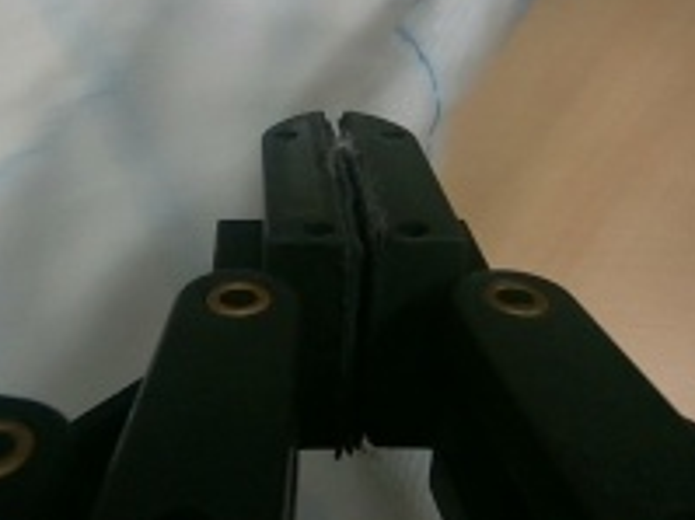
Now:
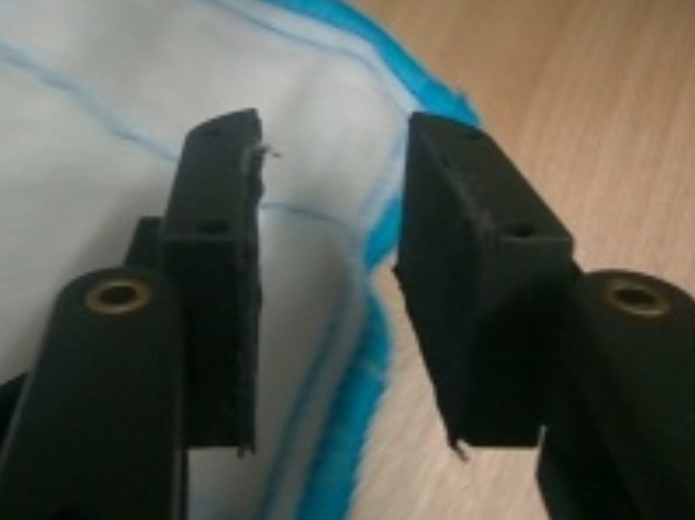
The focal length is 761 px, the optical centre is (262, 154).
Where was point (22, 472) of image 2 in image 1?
on the gripper
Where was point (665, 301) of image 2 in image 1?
on the gripper
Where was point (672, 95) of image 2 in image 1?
out of view
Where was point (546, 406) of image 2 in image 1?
on the gripper
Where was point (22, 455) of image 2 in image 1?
on the gripper
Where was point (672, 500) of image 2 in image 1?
on the gripper
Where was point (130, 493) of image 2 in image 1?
on the gripper
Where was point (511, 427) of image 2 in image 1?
on the gripper
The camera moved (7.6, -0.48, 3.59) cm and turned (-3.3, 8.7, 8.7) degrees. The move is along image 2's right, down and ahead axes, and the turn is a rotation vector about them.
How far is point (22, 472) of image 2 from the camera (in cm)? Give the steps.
Match in image 1: it moves with the camera, so can't triangulate
Depth by eye ≈ 5.2 cm
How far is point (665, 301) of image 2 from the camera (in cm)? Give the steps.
Match in image 1: it moves with the camera, so can't triangulate
Depth by eye ≈ 7.2 cm
